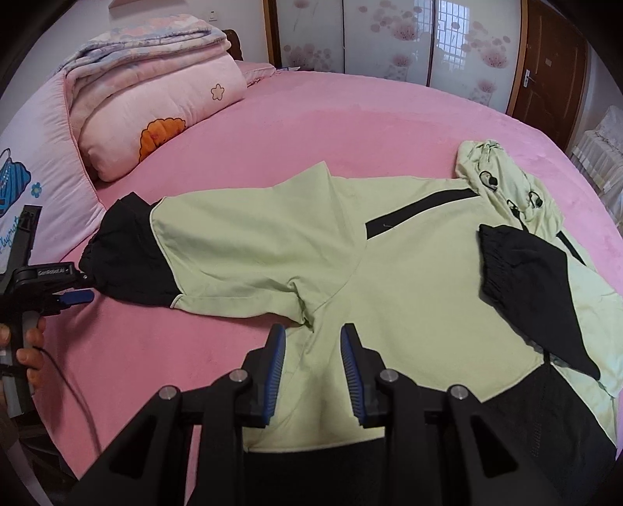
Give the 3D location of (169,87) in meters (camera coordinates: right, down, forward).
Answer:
(-0.398, -0.505, 0.430)

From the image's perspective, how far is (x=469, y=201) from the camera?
0.904 feet

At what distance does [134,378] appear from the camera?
0.17 meters

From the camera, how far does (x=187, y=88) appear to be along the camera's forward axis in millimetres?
480

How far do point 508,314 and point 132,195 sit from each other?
0.55 m

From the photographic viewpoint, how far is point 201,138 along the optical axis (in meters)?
0.49

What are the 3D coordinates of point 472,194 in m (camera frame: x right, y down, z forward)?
(0.240, -0.109, 0.284)

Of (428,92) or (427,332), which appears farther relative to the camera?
(428,92)

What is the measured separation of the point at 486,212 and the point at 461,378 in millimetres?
236

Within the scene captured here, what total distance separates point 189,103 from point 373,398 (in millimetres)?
785

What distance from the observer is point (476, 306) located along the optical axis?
0.629ft

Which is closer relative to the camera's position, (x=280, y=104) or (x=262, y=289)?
(x=262, y=289)

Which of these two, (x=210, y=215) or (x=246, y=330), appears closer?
(x=246, y=330)

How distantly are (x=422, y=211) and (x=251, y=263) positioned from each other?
0.21 meters

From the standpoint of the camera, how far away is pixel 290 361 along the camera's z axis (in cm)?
17.6

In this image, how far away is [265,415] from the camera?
6.5 cm

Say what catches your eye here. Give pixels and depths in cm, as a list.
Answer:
- pink bed (312, 129): 46.0 cm
- hoodie (409, 296): 20.4 cm

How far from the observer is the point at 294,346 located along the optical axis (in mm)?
183
